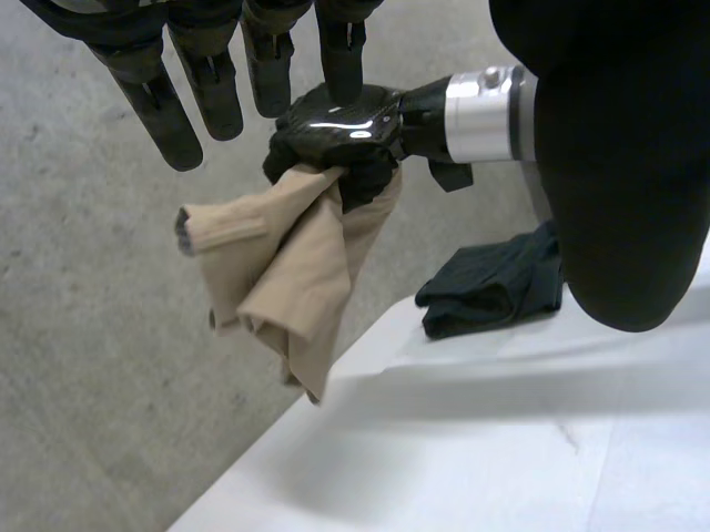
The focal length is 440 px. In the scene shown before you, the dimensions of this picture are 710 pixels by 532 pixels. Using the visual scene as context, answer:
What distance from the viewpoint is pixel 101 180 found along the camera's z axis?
2.151 feet

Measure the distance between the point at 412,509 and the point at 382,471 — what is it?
0.246 feet

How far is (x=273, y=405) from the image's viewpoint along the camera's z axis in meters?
0.76

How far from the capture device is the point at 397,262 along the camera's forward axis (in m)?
1.06

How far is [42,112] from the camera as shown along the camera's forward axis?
24.60 inches

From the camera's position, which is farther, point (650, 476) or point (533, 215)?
point (533, 215)

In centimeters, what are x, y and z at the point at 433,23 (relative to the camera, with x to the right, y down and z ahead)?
(25.9, -82.9, 145.4)

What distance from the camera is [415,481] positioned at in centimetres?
41.9

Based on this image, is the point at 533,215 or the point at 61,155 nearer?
the point at 61,155

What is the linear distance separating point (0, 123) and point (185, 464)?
54.4 centimetres

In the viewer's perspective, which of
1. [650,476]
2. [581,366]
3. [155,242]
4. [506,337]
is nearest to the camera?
[650,476]

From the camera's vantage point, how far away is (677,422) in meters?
0.33

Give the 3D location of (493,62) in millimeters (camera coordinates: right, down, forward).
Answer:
(540, -818, 1705)

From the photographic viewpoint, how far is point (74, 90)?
660mm

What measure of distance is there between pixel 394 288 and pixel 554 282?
48.7cm

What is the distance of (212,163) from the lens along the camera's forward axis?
2.584ft

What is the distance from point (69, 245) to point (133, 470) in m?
0.33

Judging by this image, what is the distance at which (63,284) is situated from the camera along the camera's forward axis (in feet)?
1.94

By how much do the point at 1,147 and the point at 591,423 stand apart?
77.2cm

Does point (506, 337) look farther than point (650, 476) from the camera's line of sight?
Yes

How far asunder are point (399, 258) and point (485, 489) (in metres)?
0.73

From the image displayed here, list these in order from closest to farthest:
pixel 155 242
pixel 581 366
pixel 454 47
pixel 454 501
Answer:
pixel 454 501, pixel 581 366, pixel 155 242, pixel 454 47

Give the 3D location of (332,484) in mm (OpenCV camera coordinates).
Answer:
(-27, 242, 486)
